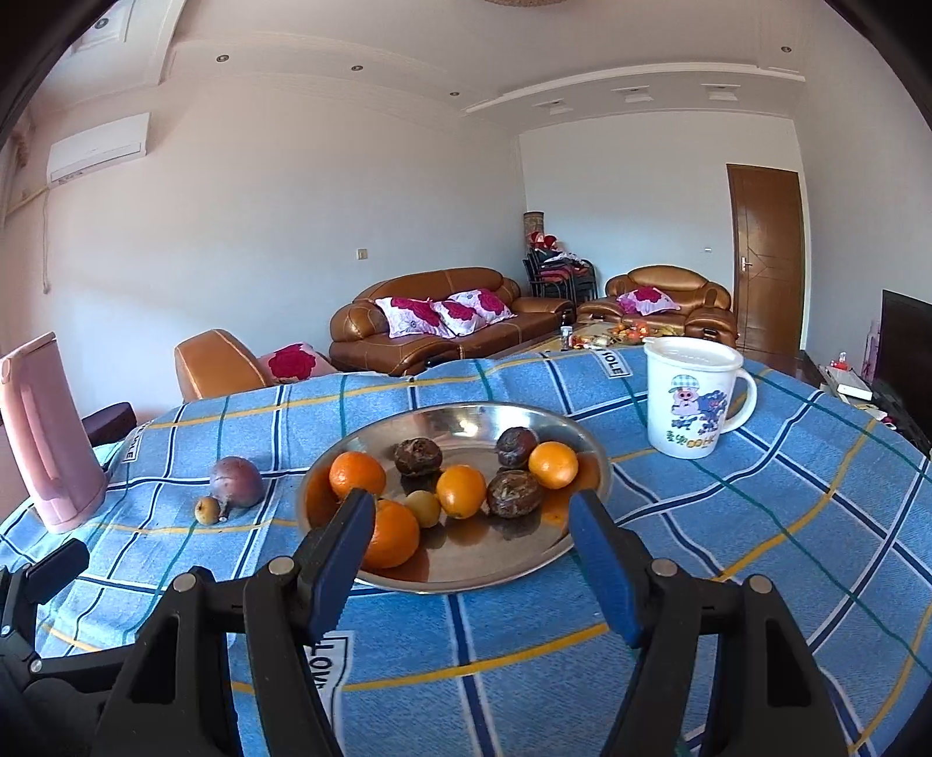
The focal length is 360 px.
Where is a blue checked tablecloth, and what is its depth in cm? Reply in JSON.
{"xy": [728, 523], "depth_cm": 19.9}
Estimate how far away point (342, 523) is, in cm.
9.4
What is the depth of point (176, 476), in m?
0.302
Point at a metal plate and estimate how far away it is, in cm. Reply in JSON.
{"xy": [466, 421], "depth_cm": 35.9}
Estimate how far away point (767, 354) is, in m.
2.973
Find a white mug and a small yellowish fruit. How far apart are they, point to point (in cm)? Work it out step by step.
White mug: pixel (689, 395), depth ≈ 26.4 cm
Small yellowish fruit: pixel (424, 508), depth ≈ 23.8 cm
Offset in the image plane ≈ 23.2 cm
Depth offset = 26.4 - 23.8 = 2.6 cm
Distance = √(offset in the image plane² + depth offset²) = √(23.2² + 2.6²) = 23.3 cm
